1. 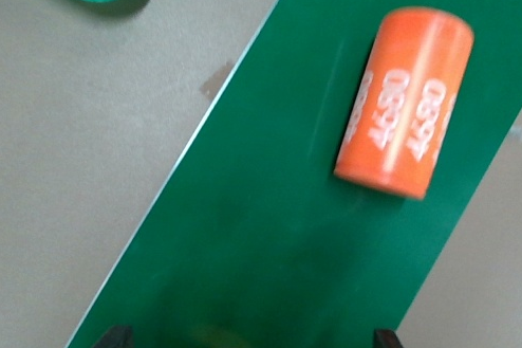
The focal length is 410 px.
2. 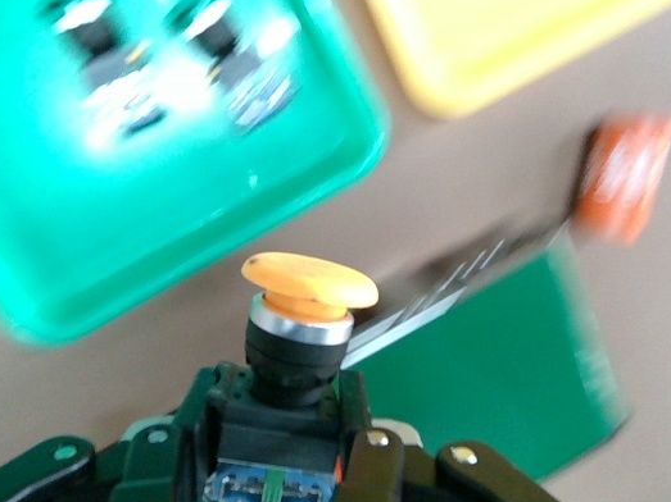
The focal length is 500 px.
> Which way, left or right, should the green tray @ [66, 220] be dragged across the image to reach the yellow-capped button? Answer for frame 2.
right
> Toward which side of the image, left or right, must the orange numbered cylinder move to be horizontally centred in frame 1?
left
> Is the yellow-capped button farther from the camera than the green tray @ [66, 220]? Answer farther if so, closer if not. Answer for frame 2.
closer
